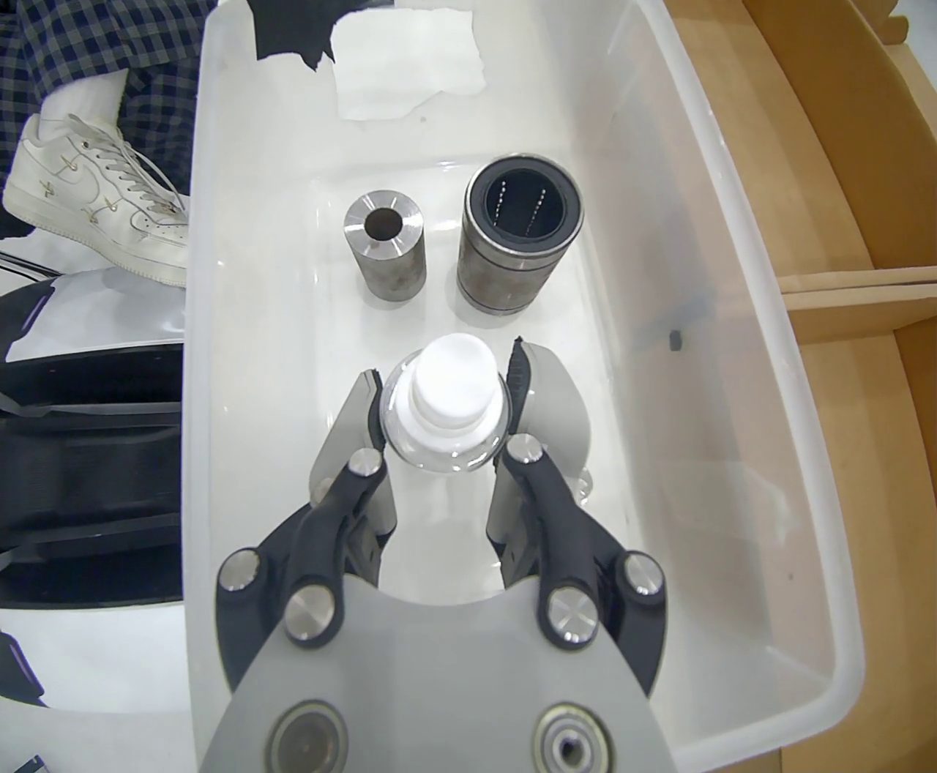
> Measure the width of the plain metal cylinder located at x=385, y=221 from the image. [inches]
1.3 in
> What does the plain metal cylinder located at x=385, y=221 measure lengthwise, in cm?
5.8 cm
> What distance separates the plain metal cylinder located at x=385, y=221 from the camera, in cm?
17.0 cm
